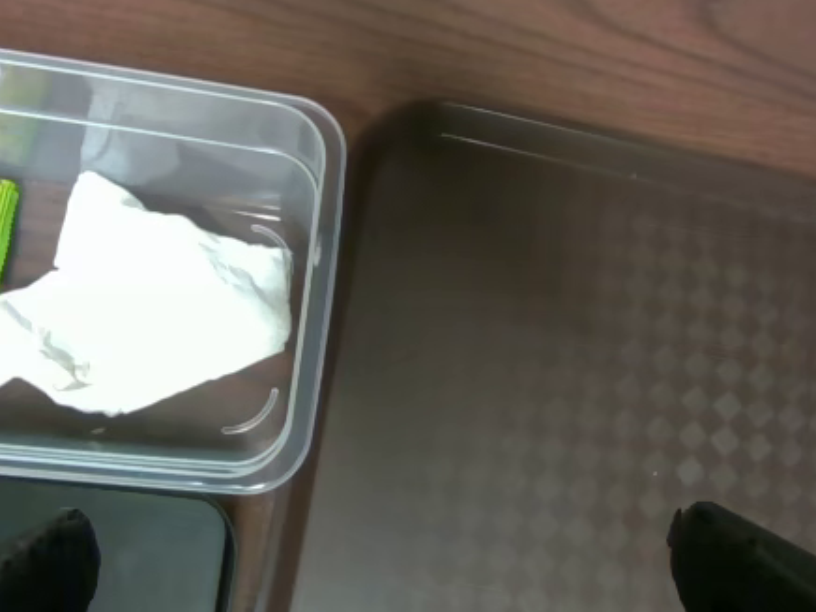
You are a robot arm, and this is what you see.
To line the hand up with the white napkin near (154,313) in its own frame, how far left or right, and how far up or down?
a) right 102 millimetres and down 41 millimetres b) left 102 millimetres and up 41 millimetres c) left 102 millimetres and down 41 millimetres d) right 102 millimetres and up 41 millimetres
c)
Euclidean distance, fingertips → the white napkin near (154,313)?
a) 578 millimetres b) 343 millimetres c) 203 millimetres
c)
